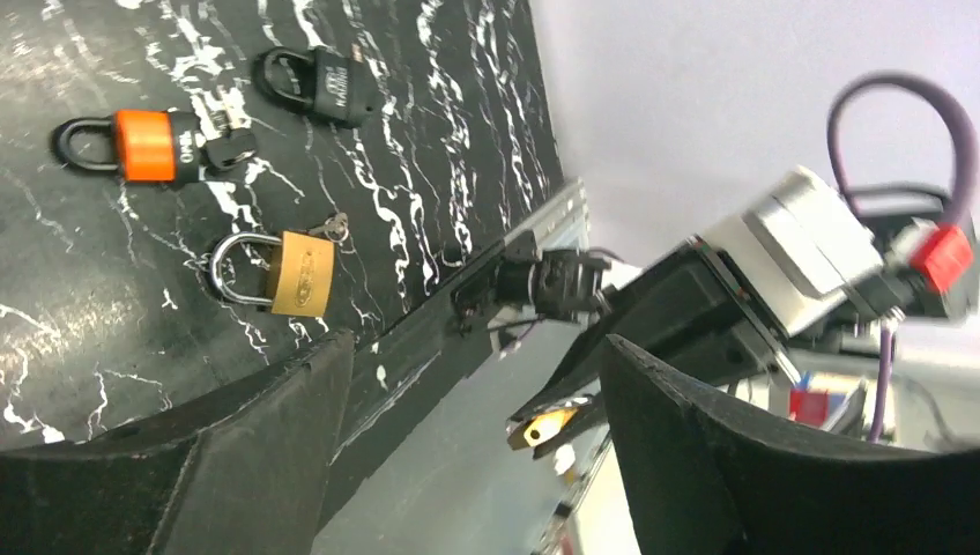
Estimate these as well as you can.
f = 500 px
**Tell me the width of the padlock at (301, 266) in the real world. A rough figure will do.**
6 cm

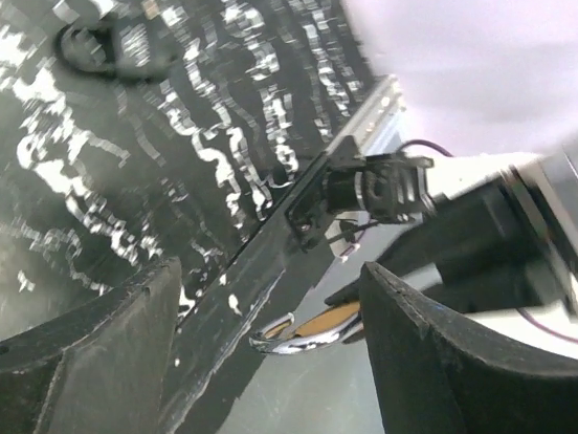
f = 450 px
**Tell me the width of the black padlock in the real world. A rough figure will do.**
5 cm

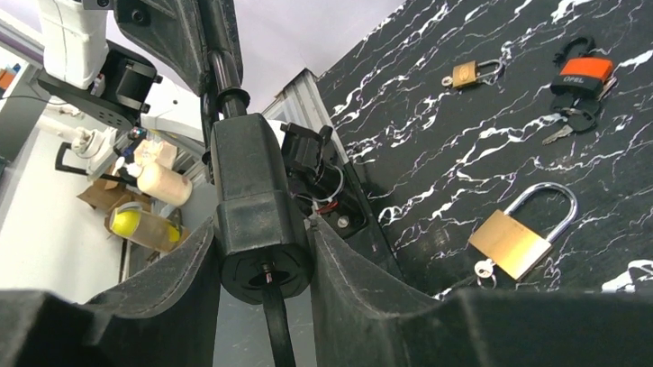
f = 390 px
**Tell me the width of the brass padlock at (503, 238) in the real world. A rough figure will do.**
6 cm

